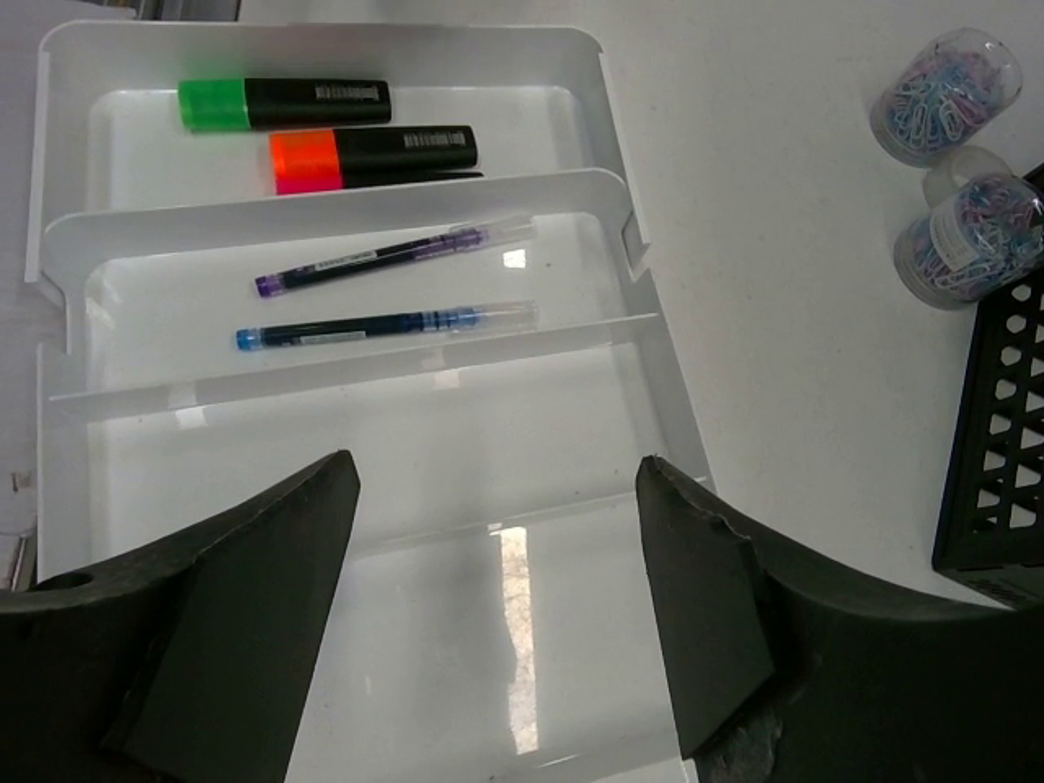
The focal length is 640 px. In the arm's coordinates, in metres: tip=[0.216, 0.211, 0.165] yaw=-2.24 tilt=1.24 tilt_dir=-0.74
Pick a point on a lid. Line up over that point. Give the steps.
Lid: pixel (212, 105)
Where the gripper would land: (448, 546)
Gap right in the image ≈ -0.129 m
Gap up in the image ≈ 0.213 m
Image right, in the arm's axes = (cos(yaw), sin(yaw)) = (cos(-2.24), sin(-2.24)) = (-0.620, -0.784)
Image up, in the arm's axes = (-sin(yaw), cos(yaw)) = (0.784, -0.620)
Move = gap right × image right + gap up × image up = -0.129 × (-0.620, -0.784) + 0.213 × (0.784, -0.620) = (0.247, -0.031) m
Goal = tip + move = (0.216, 0.211) + (0.247, -0.031) = (0.463, 0.180) m
Length of the move = √(0.247² + (-0.031)²) = 0.249 m
Lined up before the move (within 0.02 m)? 0.249 ≥ 0.02, so no
